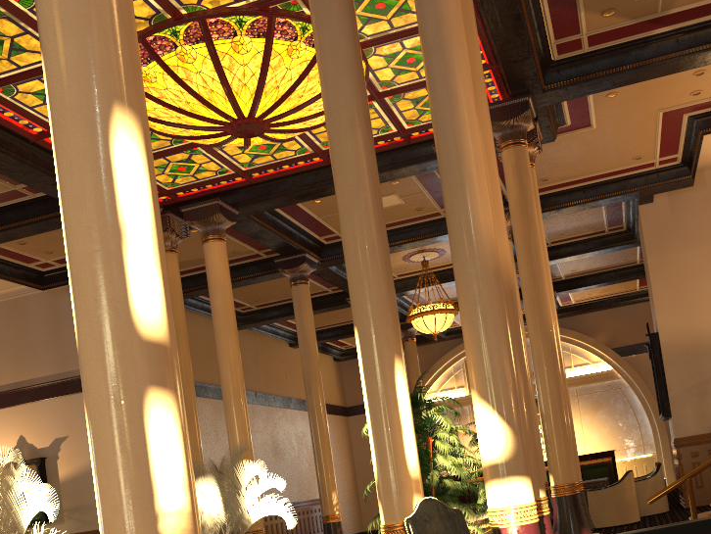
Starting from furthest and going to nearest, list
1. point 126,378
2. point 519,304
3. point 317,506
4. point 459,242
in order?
1. point 317,506
2. point 519,304
3. point 459,242
4. point 126,378

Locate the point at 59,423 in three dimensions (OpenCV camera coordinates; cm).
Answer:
(-574, 307, 1697)

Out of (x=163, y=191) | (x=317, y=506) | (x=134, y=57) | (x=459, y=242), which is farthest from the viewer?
(x=317, y=506)

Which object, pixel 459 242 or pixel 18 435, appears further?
pixel 18 435

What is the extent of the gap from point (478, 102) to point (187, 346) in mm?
7419

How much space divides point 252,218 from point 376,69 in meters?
4.41

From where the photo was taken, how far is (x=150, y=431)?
305 centimetres

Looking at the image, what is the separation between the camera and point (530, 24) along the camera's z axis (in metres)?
9.97

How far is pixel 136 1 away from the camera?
9.10 metres

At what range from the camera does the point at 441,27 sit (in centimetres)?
676

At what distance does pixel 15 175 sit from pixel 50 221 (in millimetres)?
1768

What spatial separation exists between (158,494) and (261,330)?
20.3 meters

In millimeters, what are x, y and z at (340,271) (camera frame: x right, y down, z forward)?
(-324, 128, 18481)

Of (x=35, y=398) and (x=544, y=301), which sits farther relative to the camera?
(x=35, y=398)

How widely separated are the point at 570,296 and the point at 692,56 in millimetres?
15249

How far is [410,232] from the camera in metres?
16.9

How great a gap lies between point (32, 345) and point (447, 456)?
41.9ft

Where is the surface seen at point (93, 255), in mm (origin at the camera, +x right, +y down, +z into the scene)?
(-929, -28, 3208)

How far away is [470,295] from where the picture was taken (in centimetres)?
625

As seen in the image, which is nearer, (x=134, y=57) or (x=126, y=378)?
(x=126, y=378)

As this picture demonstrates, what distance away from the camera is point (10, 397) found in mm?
17401

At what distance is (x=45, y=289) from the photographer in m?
16.8

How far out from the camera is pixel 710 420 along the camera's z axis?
15273 millimetres
